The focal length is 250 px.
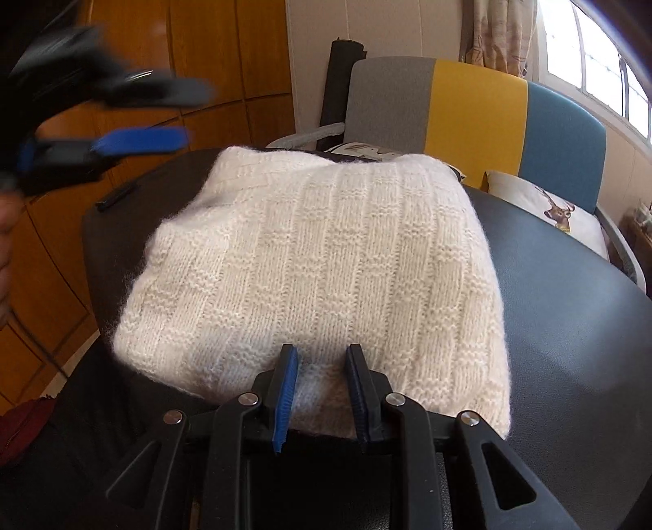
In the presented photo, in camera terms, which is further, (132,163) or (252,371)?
(132,163)

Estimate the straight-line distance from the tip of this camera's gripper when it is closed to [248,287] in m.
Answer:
0.06

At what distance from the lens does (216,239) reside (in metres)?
0.14

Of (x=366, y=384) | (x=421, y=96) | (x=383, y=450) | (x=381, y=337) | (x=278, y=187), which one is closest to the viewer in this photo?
(x=383, y=450)

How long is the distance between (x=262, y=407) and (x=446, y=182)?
0.17m

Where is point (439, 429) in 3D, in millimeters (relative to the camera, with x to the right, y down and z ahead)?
(39, 47, 66)

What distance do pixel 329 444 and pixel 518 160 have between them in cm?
102.5

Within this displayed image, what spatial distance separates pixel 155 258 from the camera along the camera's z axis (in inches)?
5.02

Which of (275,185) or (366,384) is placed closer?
(366,384)

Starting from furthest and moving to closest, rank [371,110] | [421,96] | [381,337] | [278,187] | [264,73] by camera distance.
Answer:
1. [264,73]
2. [371,110]
3. [421,96]
4. [278,187]
5. [381,337]

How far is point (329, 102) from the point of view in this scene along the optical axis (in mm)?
1015

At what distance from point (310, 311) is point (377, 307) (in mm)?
34

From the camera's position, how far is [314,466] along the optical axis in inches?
4.81

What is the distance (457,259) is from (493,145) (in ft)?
3.02

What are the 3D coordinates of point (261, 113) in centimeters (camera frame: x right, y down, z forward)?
(-34.3, -100.2, 118.7)

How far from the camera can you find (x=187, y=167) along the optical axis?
0.66 metres

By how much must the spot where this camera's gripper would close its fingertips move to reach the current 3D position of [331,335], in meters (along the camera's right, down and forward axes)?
(0.004, -0.011, -0.005)

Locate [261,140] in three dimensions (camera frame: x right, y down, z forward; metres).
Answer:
(-0.353, -0.861, 1.282)

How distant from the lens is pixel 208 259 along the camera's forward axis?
0.452ft

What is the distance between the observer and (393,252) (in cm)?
13.3

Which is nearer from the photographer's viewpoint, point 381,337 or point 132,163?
point 381,337

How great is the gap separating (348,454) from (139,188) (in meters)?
0.87

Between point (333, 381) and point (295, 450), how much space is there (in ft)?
0.20

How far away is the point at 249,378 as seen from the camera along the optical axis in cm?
11.8

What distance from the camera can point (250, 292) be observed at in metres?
0.14

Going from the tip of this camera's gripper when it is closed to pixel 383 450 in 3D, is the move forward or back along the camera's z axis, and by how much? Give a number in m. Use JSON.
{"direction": "back", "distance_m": 0.063}

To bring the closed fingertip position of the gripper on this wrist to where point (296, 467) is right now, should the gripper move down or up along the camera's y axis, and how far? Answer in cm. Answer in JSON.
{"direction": "down", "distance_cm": 7.3}
